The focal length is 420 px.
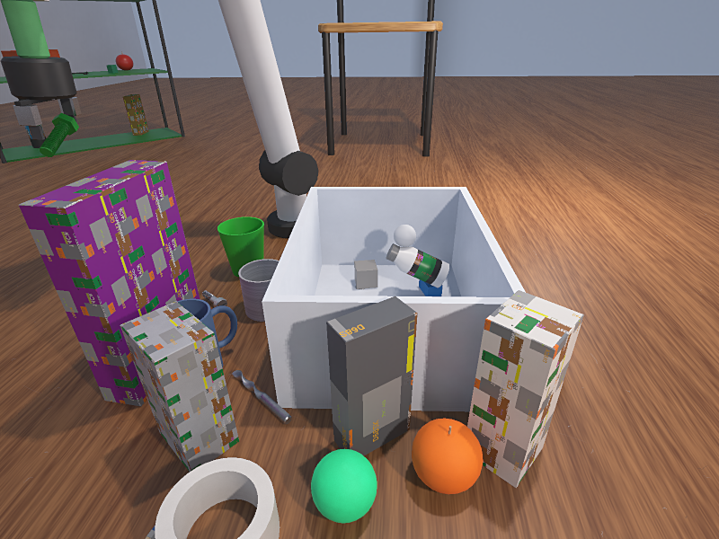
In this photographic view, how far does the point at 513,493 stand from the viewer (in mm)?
448

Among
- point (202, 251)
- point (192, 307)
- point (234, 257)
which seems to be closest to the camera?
point (192, 307)

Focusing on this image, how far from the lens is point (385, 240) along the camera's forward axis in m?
0.854

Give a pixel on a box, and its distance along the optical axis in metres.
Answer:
[371,374], 0.433 metres

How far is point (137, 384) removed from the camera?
54.8cm

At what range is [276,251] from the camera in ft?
3.125

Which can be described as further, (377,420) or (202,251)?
(202,251)

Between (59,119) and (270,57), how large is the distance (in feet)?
1.270

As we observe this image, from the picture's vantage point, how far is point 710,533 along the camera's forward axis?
0.410 m

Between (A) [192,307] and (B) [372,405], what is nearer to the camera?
(B) [372,405]

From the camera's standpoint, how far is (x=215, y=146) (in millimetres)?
1838

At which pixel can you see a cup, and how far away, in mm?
(242,243), 801 mm

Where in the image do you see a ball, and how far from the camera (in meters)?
(404, 235), 0.717 meters

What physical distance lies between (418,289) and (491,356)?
39.2 centimetres

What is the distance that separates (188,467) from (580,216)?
1070mm

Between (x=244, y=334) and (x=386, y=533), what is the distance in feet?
1.259

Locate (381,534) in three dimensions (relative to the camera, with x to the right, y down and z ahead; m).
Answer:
(0.022, 0.263, 0.413)

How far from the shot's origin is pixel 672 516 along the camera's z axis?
1.394 ft

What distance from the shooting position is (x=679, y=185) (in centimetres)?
131.0

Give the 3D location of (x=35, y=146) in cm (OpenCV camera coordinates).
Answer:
(-141.7, -53.7, 182.6)
